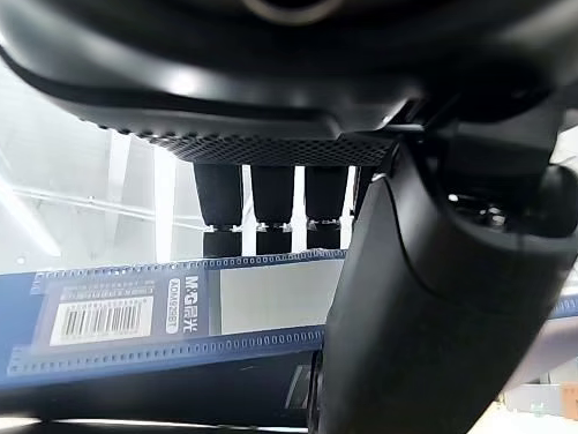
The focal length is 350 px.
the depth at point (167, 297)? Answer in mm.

About 119 millimetres.

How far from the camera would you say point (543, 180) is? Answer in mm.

Somewhere near 59 millimetres.

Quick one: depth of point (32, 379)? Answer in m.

Depth: 0.105 metres.

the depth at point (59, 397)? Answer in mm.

Roughly 114 millimetres.

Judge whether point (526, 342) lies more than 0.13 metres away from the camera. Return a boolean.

false

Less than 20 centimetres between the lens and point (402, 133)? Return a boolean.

true

